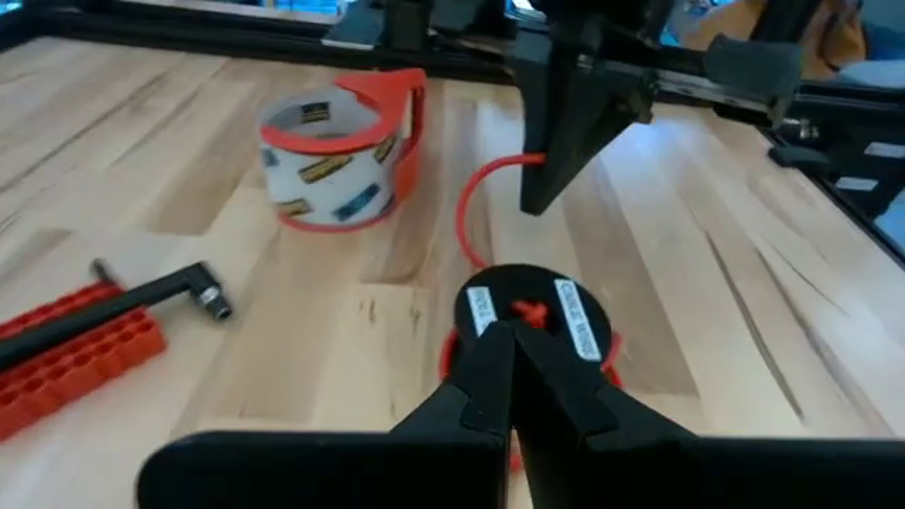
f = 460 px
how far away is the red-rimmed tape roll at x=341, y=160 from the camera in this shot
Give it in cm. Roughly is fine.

24

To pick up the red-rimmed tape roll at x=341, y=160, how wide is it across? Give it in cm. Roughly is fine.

9

